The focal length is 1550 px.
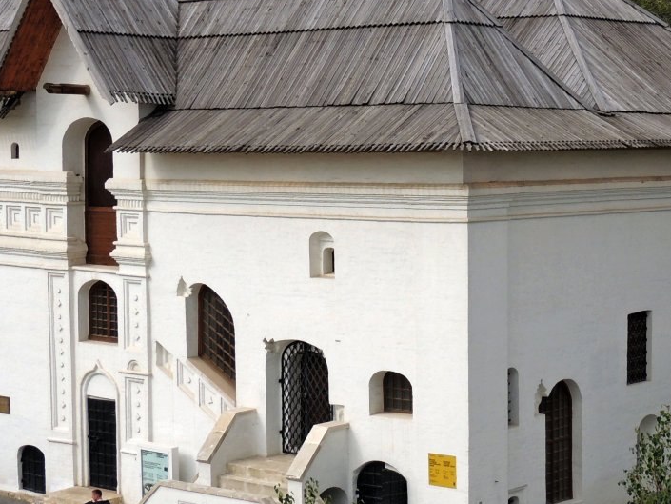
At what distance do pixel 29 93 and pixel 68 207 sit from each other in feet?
8.38

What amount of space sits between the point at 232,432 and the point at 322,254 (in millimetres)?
3775

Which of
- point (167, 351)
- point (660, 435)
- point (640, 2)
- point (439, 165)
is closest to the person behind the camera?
point (660, 435)

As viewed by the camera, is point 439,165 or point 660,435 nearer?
point 660,435

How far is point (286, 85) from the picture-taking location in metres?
29.8

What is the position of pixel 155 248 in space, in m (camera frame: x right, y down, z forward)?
(-3.60, -0.08, 31.31)

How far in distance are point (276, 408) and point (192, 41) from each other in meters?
8.01

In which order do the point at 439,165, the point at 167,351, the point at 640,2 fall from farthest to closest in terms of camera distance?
the point at 640,2, the point at 167,351, the point at 439,165

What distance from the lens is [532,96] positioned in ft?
93.3

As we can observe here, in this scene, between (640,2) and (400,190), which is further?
(640,2)

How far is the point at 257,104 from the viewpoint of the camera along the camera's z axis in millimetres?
29821

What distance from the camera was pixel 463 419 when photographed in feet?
86.6

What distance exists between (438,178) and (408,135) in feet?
2.98

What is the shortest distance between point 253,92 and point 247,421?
20.7 ft

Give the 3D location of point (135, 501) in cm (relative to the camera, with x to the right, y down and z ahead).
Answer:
(-394, 492, 3115)

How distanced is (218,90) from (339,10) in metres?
2.87

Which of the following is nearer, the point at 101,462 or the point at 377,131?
the point at 377,131

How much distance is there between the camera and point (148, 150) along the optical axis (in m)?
29.8

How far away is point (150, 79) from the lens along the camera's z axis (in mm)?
31352

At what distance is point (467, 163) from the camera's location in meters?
26.0

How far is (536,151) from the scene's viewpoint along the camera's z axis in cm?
2684

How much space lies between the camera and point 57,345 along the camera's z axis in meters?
33.2

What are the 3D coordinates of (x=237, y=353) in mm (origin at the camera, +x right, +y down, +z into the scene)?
(-1870, 1943, 29936)
